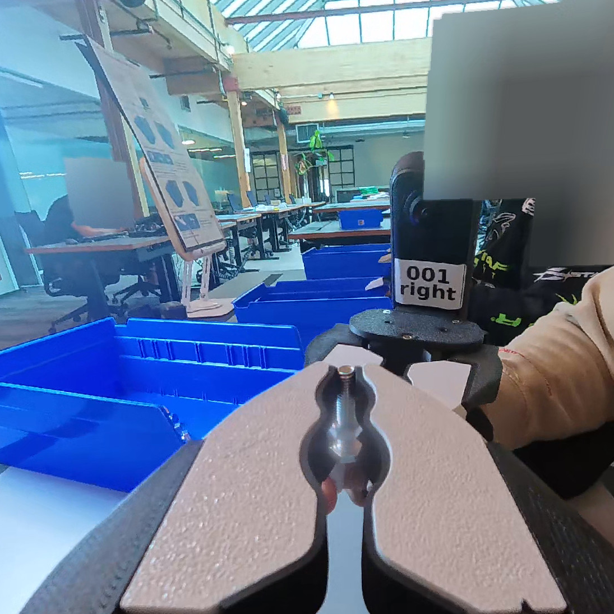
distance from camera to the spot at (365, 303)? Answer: 78.1 cm
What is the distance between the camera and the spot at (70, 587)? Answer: 6.2 cm
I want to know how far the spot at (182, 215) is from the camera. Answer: 119.0 cm
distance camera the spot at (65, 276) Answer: 372.8 cm
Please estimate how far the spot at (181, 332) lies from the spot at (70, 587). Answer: 53.8 cm
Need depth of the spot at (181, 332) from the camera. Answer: 58.7 cm
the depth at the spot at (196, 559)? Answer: 6.5 cm
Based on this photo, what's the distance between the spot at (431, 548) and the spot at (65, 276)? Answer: 410.2 cm
